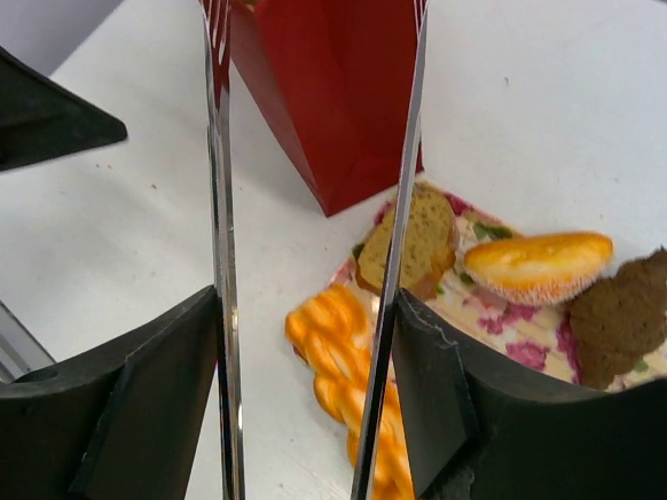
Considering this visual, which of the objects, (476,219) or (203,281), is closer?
(476,219)

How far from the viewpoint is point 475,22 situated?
51.5 cm

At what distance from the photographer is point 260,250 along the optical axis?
1.538 feet

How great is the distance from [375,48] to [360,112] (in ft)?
0.211

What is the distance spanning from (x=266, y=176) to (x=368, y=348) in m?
0.223

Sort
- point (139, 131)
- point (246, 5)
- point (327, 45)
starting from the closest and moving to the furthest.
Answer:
point (246, 5) → point (327, 45) → point (139, 131)

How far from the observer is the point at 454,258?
0.425 m

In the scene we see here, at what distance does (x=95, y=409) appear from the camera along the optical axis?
0.067 m

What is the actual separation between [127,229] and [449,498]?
19.51 inches

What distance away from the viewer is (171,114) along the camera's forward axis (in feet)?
1.781

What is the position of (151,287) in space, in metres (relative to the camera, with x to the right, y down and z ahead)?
(-0.194, 0.040, 0.475)

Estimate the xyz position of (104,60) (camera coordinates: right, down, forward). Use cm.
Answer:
(-30.7, -25.5, 59.0)

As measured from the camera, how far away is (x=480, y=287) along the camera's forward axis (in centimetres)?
41.8

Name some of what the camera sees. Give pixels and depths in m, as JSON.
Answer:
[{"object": "brown pastry", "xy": [622, 312], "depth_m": 0.344}, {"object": "round cake", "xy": [536, 265], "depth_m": 0.358}]

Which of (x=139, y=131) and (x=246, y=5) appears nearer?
(x=246, y=5)

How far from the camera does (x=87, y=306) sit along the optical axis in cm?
48.0

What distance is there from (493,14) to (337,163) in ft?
0.955

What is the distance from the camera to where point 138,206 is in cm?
50.9
